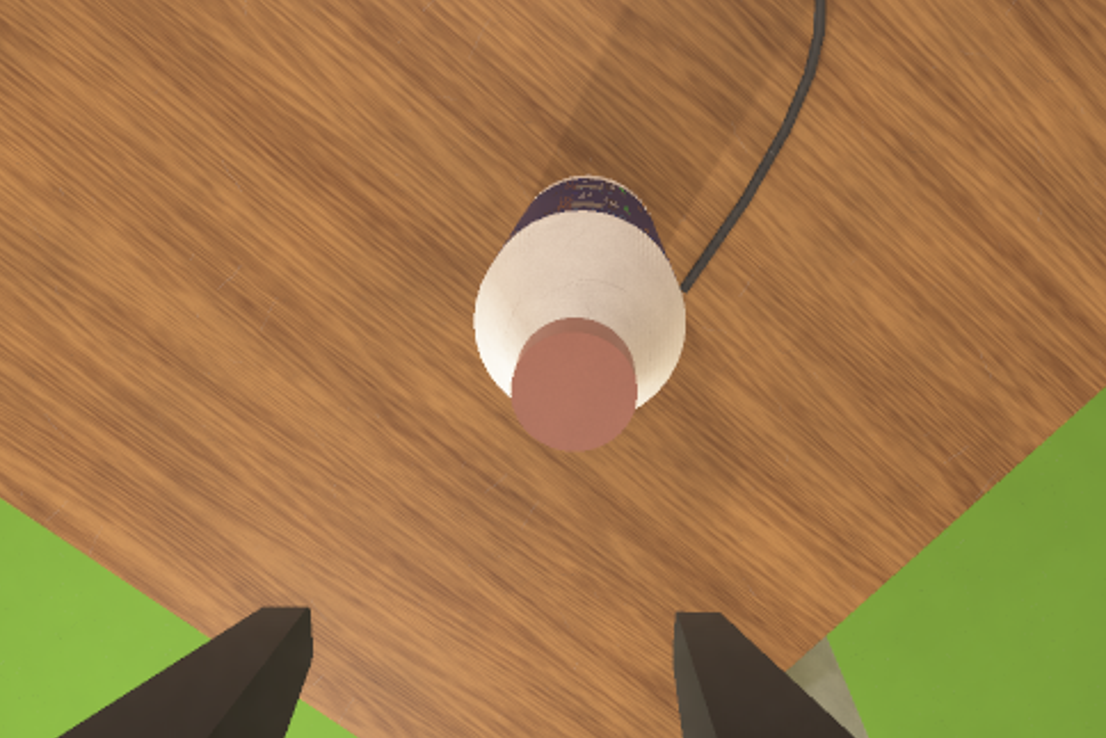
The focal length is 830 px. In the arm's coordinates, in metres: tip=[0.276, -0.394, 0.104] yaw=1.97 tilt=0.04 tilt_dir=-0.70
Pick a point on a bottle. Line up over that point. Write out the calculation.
Bottle: pixel (592, 282)
Spot straight below the gripper: (532, 433)
Error right in the image ≈ 0.014 m
Error up in the image ≈ 0.030 m
Image right, in the arm's axes = (cos(yaw), sin(yaw)) = (cos(1.97), sin(1.97)) = (-0.389, 0.921)
Image up, in the arm's axes = (-sin(yaw), cos(yaw)) = (-0.921, -0.389)
Move = error right * image right + error up * image up = 0.014 * (-0.389, 0.921) + 0.030 * (-0.921, -0.389) = (-0.033, 0.001) m
Goal = tip + move = (0.276, -0.394) + (-0.033, 0.001) = (0.243, -0.393) m
Length of the move = sqrt((-0.033)^2 + 0.001^2) = 0.033 m
Lined up before moving (within 0.02 m)? 0.033 >= 0.02, so no
